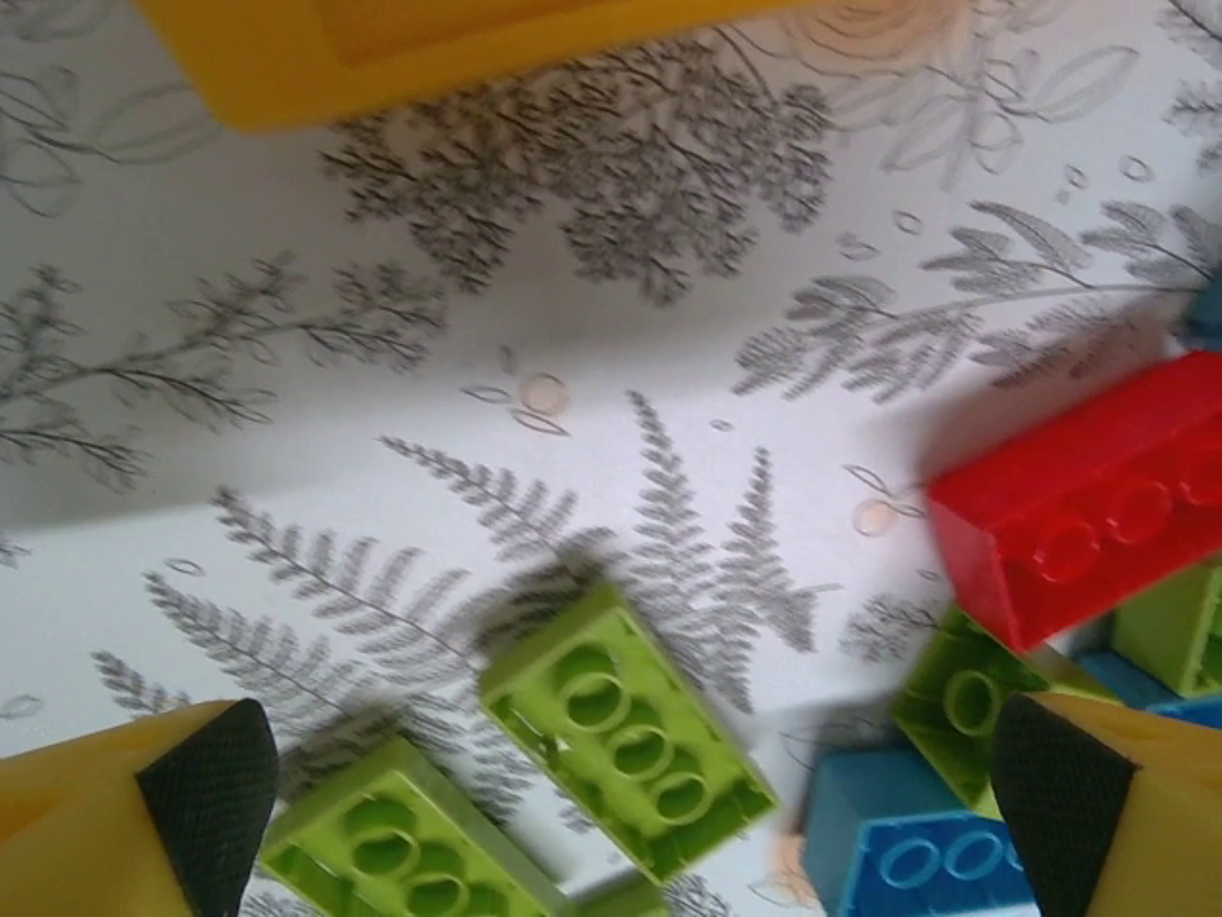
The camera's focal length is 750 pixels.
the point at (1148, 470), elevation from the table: 2 cm
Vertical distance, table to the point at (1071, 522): 2 cm
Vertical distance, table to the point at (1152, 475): 2 cm
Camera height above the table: 13 cm
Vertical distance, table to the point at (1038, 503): 2 cm
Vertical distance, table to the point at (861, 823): 2 cm
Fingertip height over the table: 5 cm
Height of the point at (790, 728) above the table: 0 cm
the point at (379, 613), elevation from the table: 0 cm
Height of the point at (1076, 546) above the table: 2 cm
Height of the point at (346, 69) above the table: 3 cm
